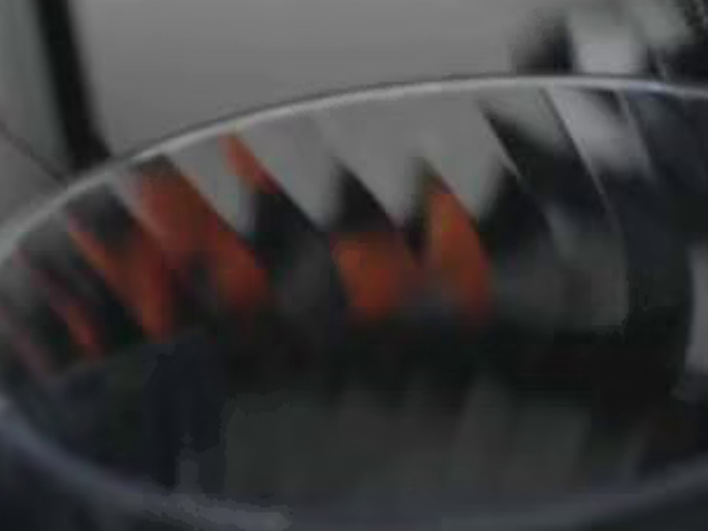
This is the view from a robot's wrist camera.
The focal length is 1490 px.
i need the depth for the point at (43, 22)
(A) 2012 millimetres
(B) 949 millimetres
B
distance the point at (43, 22) and the point at (204, 29)
(A) 57 millimetres
(B) 100 millimetres
(C) 177 millimetres
(D) 311 millimetres
B
Depth to the point at (199, 43), please.
(A) 983 millimetres
(B) 1379 millimetres
A
What is the distance between the camera and the point at (29, 108)?
(A) 253 millimetres
(B) 931 millimetres
(C) 485 millimetres
(D) 1787 millimetres
B
the camera and the point at (349, 8) more than 600 millimetres apart?
(A) No
(B) Yes
B
depth from camera for the point at (323, 3)
(A) 975 millimetres
(B) 516 millimetres
A
For the log: distance between the point at (29, 108) and the point at (54, 10)?
(A) 69 millimetres
(B) 115 millimetres
A
What's the camera's distance to the point at (204, 29)?
(A) 283 millimetres
(B) 526 millimetres
(C) 978 millimetres
(D) 152 millimetres
C
